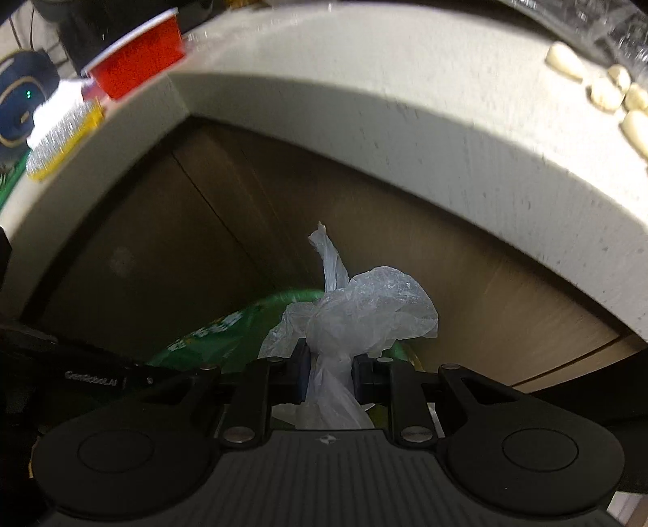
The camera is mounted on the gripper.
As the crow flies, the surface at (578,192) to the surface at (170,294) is 41.9cm.
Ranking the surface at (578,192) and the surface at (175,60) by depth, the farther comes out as the surface at (175,60).
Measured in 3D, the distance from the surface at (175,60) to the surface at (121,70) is 5.9cm.
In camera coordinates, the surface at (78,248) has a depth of 22.8cm.
